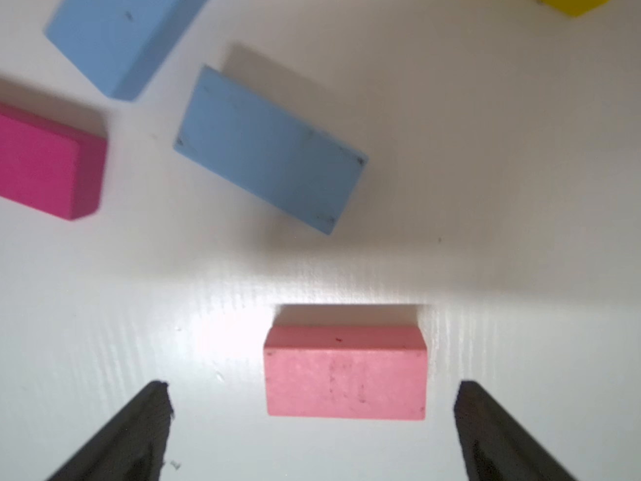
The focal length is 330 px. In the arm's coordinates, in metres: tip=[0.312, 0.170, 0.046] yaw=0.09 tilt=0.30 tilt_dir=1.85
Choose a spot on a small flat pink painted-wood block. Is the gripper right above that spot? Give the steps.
Small flat pink painted-wood block: pixel (346, 371)
Spot straight below the gripper: (312, 356)
Error right in the picture ≈ 0.013 m
Error up in the picture ≈ -0.005 m
Picture right, in the arm's axes = (cos(yaw), sin(yaw)) = (cos(0.09), sin(0.09)) = (0.996, 0.090)
Picture up, in the arm's axes = (-sin(yaw), cos(yaw)) = (-0.090, 0.996)
Move = error right × picture right + error up × picture up = 0.013 × (0.996, 0.090) + (-0.005) × (-0.090, 0.996) = (0.013, -0.004) m
Target = tip + move = (0.312, 0.170) + (0.013, -0.004) = (0.325, 0.166) m
Distance to move = √(0.013² + (-0.004)²) = 0.014 m
Lined up (within 0.02 m)? 0.014 < 0.02, so yes
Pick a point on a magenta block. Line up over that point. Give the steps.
Magenta block: pixel (7, 152)
Spot straight below the gripper: (312, 356)
Error right in the picture ≈ -0.106 m
Error up in the picture ≈ 0.068 m
Picture right, in the arm's axes = (cos(yaw), sin(yaw)) = (cos(0.09), sin(0.09)) = (0.996, 0.090)
Picture up, in the arm's axes = (-sin(yaw), cos(yaw)) = (-0.090, 0.996)
Move = error right × picture right + error up × picture up = -0.106 × (0.996, 0.090) + 0.068 × (-0.090, 0.996) = (-0.112, 0.058) m
Target = tip + move = (0.312, 0.170) + (-0.112, 0.058) = (0.200, 0.228) m
Distance to move = √((-0.112)² + 0.058²) = 0.126 m
Lined up to begin with (within 0.02 m)? 0.126 ≥ 0.02, so no
